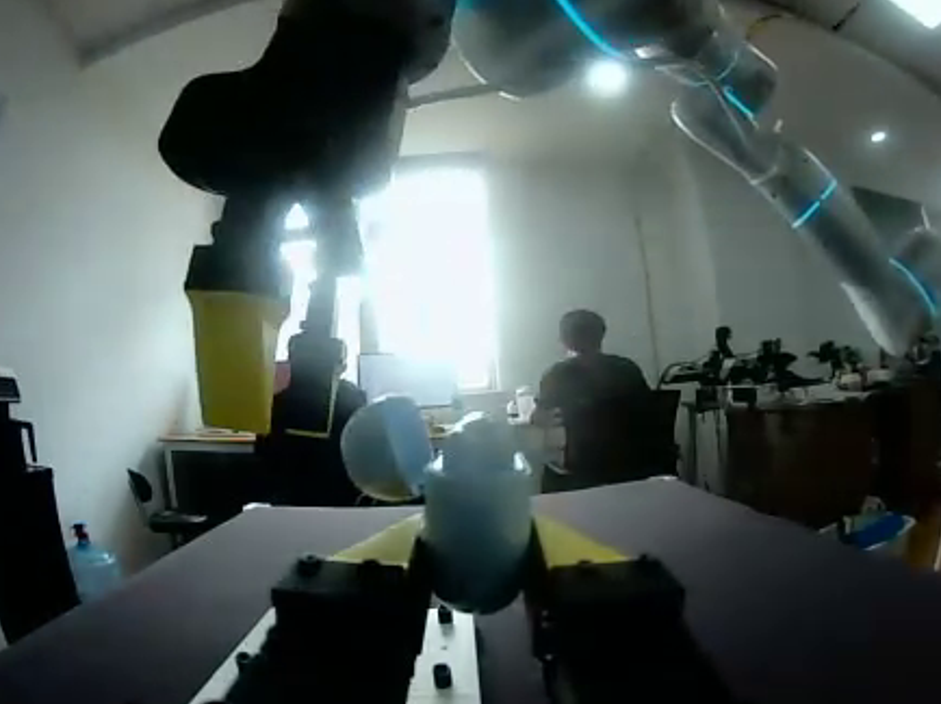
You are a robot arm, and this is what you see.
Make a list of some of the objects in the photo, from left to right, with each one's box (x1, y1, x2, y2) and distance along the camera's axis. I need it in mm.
office chair: [128, 468, 212, 550]; 1471 mm
computer monitor: [358, 353, 457, 407]; 2528 mm
office chair: [555, 390, 681, 490]; 1676 mm

